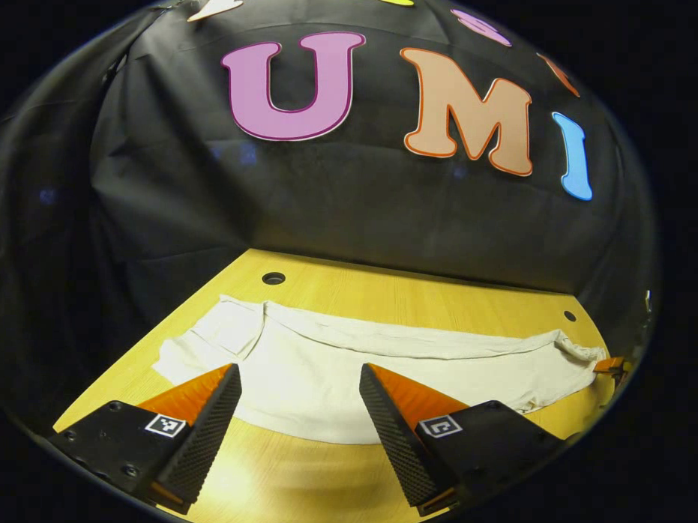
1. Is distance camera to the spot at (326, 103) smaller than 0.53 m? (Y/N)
Y
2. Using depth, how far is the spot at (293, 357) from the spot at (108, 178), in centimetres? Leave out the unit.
70.2
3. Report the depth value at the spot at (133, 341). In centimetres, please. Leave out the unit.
50.1
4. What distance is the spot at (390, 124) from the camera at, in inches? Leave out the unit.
15.3
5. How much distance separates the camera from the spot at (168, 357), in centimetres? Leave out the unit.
27.0
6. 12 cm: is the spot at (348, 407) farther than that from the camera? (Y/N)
Y
